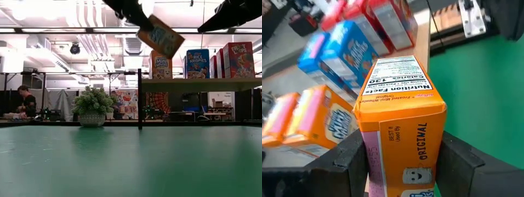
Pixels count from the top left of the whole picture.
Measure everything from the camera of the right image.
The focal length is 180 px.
**Could you check which is nearer to the camera, the spot at [476, 21] or the orange box at [400, 115]?**
The orange box at [400, 115].

**Could you check which is nearer to the camera, the spot at [298, 72] or the spot at [439, 122]?**
The spot at [439, 122].

**Could you check which is nearer to the camera, the spot at [433, 64] or the spot at [464, 100]?**
The spot at [464, 100].

